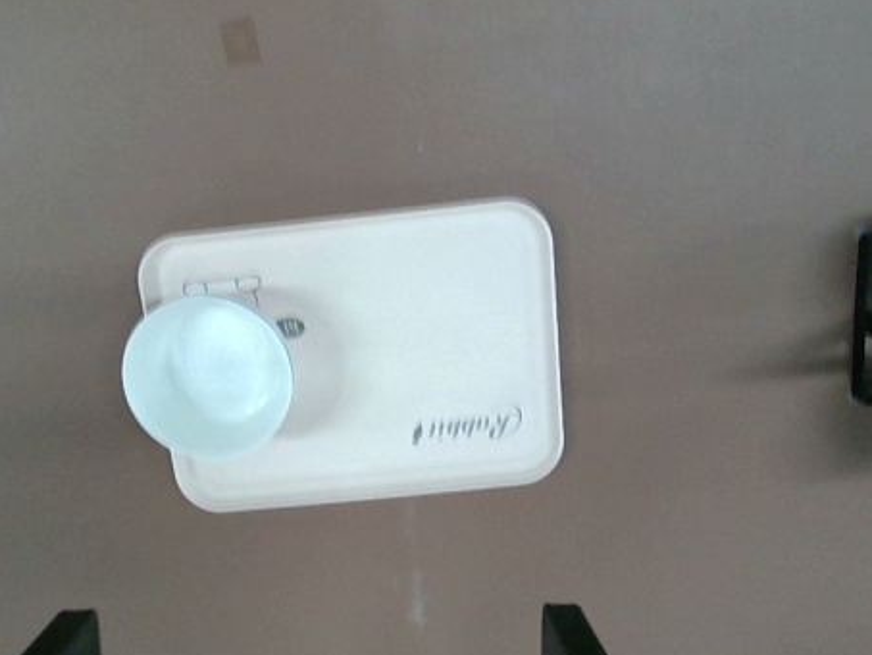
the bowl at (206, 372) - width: 12.0 centimeters
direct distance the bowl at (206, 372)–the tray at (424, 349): 16.5 centimeters
